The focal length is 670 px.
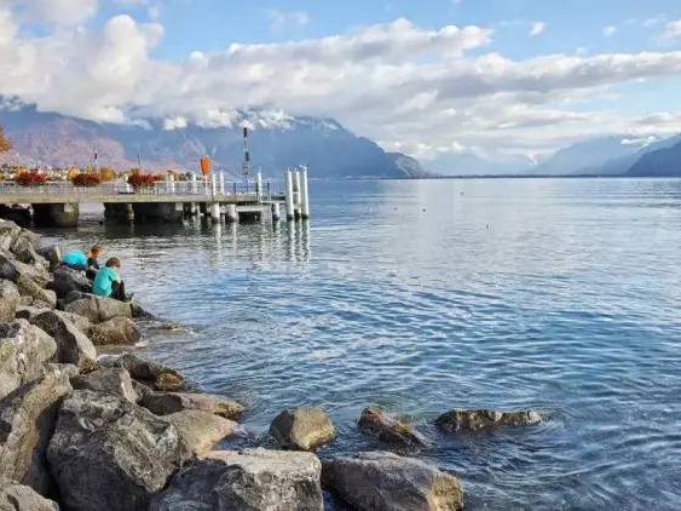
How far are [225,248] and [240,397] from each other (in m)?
31.0

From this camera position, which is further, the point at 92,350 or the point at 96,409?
the point at 92,350

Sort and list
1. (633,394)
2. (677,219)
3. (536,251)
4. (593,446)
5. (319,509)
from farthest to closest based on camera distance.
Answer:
(677,219), (536,251), (633,394), (593,446), (319,509)

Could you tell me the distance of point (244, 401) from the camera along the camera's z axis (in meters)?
14.7

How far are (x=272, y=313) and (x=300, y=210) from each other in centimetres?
4423

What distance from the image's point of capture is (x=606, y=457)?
11731 mm

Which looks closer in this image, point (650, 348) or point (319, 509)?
point (319, 509)

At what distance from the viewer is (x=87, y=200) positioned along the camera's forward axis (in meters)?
58.8

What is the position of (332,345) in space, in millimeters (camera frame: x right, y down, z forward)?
(-246, 2608, 19515)

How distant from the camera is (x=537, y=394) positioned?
1503cm

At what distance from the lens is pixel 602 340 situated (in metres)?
19.4

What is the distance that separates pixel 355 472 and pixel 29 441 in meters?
4.48

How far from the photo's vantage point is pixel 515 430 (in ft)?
42.3

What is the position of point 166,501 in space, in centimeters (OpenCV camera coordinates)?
(-209, 295, 809)

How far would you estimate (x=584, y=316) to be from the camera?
22.5 meters

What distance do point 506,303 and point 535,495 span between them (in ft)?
49.2

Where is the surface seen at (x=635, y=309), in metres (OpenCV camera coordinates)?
(10.37, 1.89, 23.70)

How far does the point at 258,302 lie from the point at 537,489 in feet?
56.5

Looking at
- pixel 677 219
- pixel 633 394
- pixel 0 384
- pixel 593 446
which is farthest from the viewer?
pixel 677 219

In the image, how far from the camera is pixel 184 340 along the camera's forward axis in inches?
787

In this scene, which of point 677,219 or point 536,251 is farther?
point 677,219

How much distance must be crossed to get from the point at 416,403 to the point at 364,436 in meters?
2.32

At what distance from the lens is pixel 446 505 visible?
382 inches
